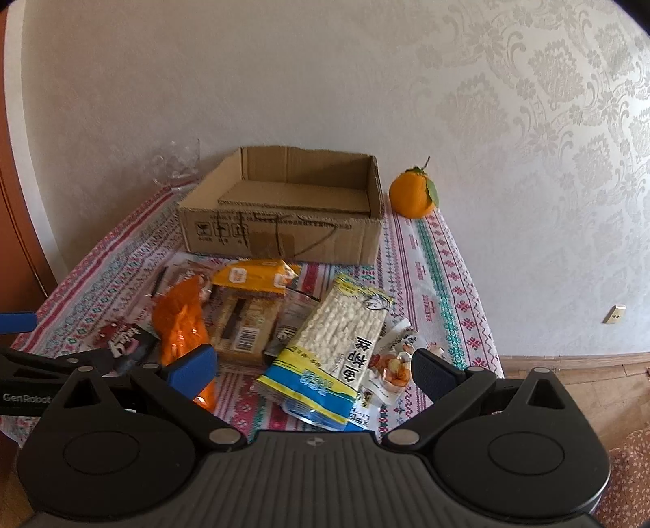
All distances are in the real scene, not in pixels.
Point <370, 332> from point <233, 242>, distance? Around 20 centimetres
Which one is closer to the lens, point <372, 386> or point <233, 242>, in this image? Point <372, 386>
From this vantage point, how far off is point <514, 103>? Around 41 centimetres
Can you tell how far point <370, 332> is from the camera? Around 27 centimetres
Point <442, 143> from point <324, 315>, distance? Around 43 centimetres
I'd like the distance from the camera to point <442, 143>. Around 49 centimetres
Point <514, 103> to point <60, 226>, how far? Around 123 centimetres
